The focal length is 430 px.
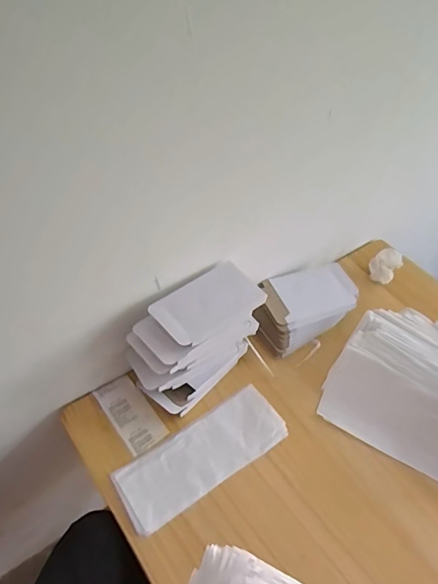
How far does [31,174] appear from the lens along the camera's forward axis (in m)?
0.378

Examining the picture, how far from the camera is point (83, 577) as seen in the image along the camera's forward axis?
20.92 inches

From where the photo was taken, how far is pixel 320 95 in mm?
564

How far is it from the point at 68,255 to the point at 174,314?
16.3 centimetres

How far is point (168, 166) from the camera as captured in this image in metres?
0.518

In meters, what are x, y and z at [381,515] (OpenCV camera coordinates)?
(0.218, 0.301, 0.579)

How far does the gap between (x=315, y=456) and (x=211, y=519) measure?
0.568 feet

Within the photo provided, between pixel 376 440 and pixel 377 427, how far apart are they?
1.9cm

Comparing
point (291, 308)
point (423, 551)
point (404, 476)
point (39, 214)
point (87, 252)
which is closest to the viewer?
point (39, 214)

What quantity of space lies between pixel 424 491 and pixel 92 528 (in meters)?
0.454

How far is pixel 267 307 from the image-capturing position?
71.4 cm

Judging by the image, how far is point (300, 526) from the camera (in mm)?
558

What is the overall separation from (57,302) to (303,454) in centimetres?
39.8

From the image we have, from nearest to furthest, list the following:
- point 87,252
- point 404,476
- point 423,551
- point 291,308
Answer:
1. point 87,252
2. point 423,551
3. point 404,476
4. point 291,308

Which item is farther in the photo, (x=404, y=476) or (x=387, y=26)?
(x=404, y=476)

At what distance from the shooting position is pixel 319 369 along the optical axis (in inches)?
27.99

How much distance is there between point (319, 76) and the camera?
21.64 inches

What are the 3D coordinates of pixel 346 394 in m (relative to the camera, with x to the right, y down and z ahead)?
(0.198, 0.159, 0.668)

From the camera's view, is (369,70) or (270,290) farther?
(270,290)

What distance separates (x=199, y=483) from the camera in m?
0.580

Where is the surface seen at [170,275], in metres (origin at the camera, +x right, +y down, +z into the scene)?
(-0.068, -0.023, 0.598)

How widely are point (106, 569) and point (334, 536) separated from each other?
0.960 feet
